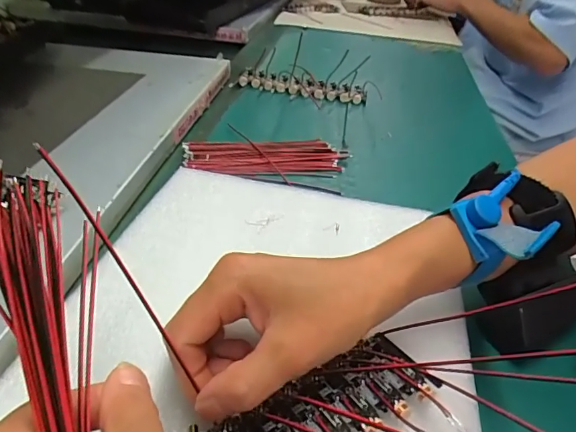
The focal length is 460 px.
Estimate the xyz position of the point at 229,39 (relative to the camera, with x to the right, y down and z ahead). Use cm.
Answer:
(-9.7, -29.5, 77.4)

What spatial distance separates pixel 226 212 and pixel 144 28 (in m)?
0.59

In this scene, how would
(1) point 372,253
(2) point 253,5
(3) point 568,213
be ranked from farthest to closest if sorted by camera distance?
(2) point 253,5
(3) point 568,213
(1) point 372,253

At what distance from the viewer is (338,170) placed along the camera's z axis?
0.42 metres

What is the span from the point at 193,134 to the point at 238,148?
65 mm

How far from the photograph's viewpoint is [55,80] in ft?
1.84

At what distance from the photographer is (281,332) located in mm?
186

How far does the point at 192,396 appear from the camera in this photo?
0.632 feet

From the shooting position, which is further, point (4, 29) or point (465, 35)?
point (465, 35)

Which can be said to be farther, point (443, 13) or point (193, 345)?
point (443, 13)

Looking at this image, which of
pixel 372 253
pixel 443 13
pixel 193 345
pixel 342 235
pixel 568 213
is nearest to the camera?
pixel 193 345

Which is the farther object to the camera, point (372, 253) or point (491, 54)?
point (491, 54)

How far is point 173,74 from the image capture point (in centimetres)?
55.5

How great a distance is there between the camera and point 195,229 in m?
0.32

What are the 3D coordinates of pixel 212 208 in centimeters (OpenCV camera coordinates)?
(-5.5, -0.6, 33.7)

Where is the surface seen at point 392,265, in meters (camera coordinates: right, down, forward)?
(0.047, 0.022, 0.210)

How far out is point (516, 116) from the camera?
107.4 cm

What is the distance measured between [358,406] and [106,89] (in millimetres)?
489

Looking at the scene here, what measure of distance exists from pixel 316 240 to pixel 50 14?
0.75 meters

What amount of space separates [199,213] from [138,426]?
209 mm

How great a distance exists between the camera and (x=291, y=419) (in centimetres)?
20.4

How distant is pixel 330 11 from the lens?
1.07 meters

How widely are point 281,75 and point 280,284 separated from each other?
1.523 feet
